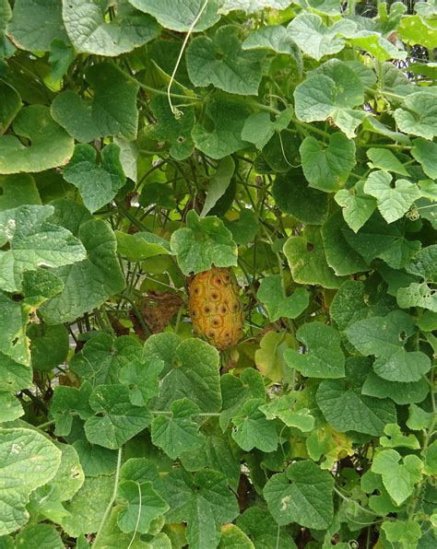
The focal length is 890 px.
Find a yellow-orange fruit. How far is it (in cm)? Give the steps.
Position in the image: (216, 307)
Endpoints: (209, 269), (224, 349)
Size in the image = sqrt((224 - 209)**2 + (349 - 269)**2) = 81 px
Real size ~ 10.3 cm
Depth = focal length * real size / size in the image = 890 * 10.3 / 81 = 113.2 cm
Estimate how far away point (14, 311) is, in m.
0.959
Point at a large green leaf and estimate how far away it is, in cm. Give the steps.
Position in the image: (87, 276)
Endpoints: (59, 323), (112, 231)
Size in the image = sqrt((112 - 59)**2 + (323 - 231)**2) = 106 px
Real size ~ 12.3 cm
Depth = focal length * real size / size in the image = 890 * 12.3 / 106 = 103.3 cm
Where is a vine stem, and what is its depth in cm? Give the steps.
Position in the image: (112, 498)
Endpoints: (94, 544), (121, 449)
Size in the image = sqrt((121 - 94)**2 + (544 - 449)**2) = 99 px
Real size ~ 10.9 cm
Depth = focal length * real size / size in the image = 890 * 10.9 / 99 = 98.0 cm
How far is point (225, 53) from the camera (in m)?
1.071
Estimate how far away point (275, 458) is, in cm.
109.3
